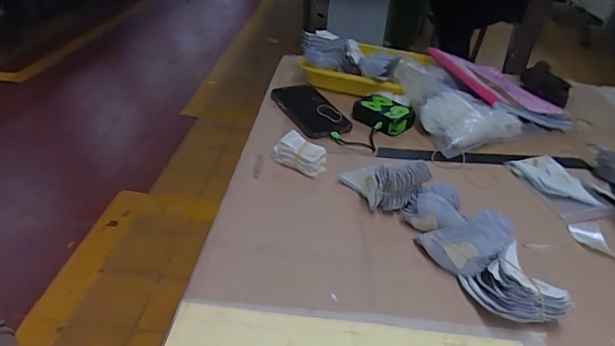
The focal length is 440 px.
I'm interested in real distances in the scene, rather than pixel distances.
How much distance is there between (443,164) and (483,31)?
1690 mm

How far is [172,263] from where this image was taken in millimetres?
1350

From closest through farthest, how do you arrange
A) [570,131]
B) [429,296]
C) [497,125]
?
[429,296] < [497,125] < [570,131]

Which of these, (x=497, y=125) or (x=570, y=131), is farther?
(x=570, y=131)

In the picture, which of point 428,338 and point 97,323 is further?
point 97,323

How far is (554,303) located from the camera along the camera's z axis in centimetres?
40.0

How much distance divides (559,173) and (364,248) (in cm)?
31.3

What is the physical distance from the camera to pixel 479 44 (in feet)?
7.277

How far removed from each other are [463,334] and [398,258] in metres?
0.104

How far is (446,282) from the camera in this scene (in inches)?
17.86

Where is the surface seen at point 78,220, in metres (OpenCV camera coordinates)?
(-0.798, 0.167, 1.522)

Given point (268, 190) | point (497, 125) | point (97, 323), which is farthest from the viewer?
point (97, 323)

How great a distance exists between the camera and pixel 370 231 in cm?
51.7

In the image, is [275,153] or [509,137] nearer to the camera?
[275,153]

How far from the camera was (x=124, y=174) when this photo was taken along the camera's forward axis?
1874 mm

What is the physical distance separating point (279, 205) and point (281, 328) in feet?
0.560

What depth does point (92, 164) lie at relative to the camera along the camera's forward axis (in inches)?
75.93

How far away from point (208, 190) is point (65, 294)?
58.2cm

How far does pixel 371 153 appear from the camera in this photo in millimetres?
641

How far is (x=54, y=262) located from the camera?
4.431ft

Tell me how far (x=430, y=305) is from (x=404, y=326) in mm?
39

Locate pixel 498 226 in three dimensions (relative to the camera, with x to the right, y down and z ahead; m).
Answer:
(0.192, 0.054, 0.440)

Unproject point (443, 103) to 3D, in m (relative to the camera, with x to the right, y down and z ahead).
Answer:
(0.219, -0.113, 0.705)
